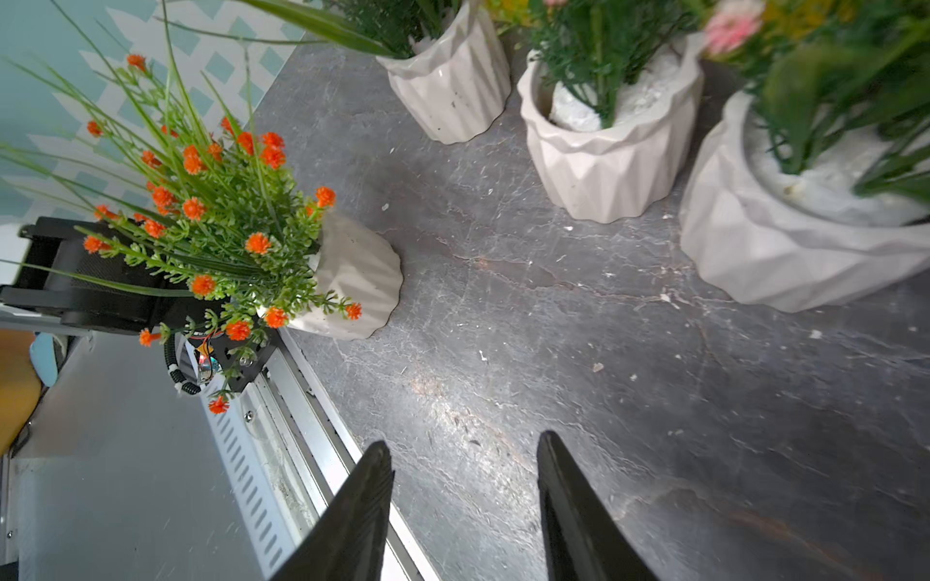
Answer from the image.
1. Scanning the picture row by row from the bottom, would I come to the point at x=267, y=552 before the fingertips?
Yes.
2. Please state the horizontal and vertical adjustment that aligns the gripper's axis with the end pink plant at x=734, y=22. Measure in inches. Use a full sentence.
Relative to where the gripper currently aims, the end pink plant at x=734, y=22 lies 2.5 inches to the right and 4.1 inches up.
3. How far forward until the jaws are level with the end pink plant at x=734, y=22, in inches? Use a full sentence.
Projected onto the approach axis, the distance from the fingertips to the end pink plant at x=734, y=22 comes to 1.2 inches.
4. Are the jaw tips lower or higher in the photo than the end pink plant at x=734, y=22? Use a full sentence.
The jaw tips are lower in the photo.
